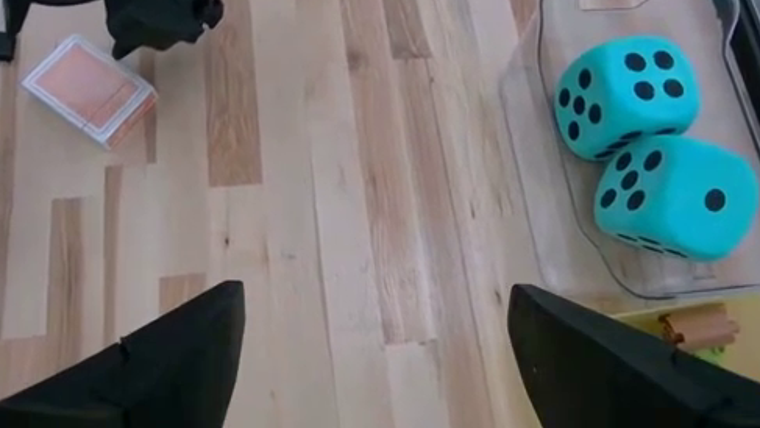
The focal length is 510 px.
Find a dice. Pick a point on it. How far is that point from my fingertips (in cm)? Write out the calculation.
Where the fingertips would meet: pixel (381, 304), depth ~ 10.9 cm
Dice: pixel (628, 89), depth ~ 39.9 cm
Ahead = object depth - fingertip depth = 39.9 - 10.9 = 29.0 cm
Right of the fingertips ~ 22.4 cm
Down from the fingertips ~ -12.0 cm
Straight-line distance = sqrt(ahead**2 + right**2 + down**2) = sqrt(29.0**2 + 22.4**2 + (-12.0)**2) = 38.6 cm
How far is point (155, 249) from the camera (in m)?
0.420
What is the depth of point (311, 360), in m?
0.405
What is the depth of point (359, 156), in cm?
45.7
